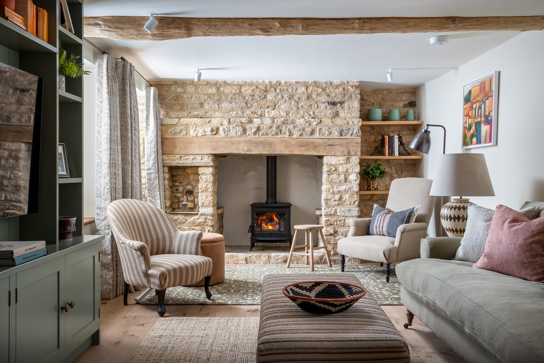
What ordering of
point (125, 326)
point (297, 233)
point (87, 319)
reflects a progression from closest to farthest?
point (87, 319) < point (125, 326) < point (297, 233)

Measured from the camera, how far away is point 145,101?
4.57 m

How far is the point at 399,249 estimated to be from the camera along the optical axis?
12.3 feet

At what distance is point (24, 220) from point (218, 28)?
184 centimetres

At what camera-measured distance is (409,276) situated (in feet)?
8.01

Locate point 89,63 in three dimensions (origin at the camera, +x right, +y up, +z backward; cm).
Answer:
(-165, 106, -346)

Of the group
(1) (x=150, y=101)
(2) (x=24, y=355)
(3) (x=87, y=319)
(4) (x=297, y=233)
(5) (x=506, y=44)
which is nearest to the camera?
(2) (x=24, y=355)

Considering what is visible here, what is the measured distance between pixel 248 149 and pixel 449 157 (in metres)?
2.44

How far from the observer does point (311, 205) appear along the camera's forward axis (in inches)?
226

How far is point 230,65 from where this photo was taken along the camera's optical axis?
13.6ft

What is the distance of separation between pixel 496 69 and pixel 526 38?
1.44 ft

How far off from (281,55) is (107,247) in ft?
7.82

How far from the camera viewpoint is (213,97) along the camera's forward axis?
490cm

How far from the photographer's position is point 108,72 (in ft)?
10.8

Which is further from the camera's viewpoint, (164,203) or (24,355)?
(164,203)

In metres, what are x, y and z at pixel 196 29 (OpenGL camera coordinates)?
(-0.57, 1.15, -2.91)

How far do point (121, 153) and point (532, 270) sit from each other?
3.20 meters

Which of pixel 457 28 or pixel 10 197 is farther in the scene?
pixel 457 28

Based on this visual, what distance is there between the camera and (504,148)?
3.43 metres

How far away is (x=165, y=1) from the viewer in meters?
2.58

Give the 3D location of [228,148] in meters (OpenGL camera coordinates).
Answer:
(-0.55, 0.42, -4.87)

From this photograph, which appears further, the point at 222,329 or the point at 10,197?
the point at 222,329

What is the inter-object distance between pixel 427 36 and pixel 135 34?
7.83 ft
